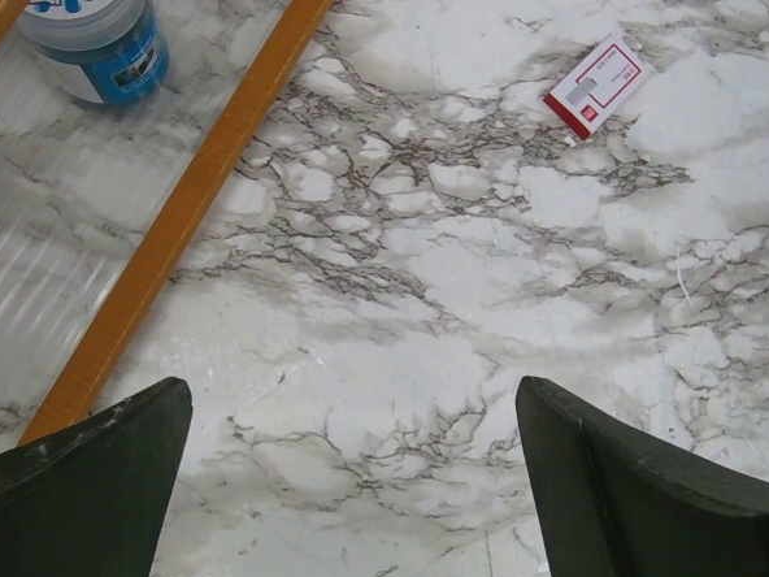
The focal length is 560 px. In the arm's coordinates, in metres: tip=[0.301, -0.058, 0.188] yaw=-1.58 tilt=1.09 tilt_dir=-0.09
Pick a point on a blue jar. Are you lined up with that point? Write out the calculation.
Blue jar: pixel (96, 38)
Spot straight below the gripper: (320, 415)
Offset right in the picture ≈ -0.112 m
Offset up in the picture ≈ 0.170 m
Picture right, in the arm's axes = (cos(yaw), sin(yaw)) = (cos(-1.58), sin(-1.58)) = (-0.009, -1.000)
Picture up, in the arm's axes = (-sin(yaw), cos(yaw)) = (1.000, -0.009)
Move = offset right × picture right + offset up × picture up = -0.112 × (-0.009, -1.000) + 0.170 × (1.000, -0.009) = (0.171, 0.110) m
Goal = tip + move = (0.301, -0.058) + (0.171, 0.110) = (0.472, 0.052) m
Length of the move = √(0.171² + 0.110²) = 0.203 m
Lined up (within 0.02 m)? 0.203 ≥ 0.02, so no
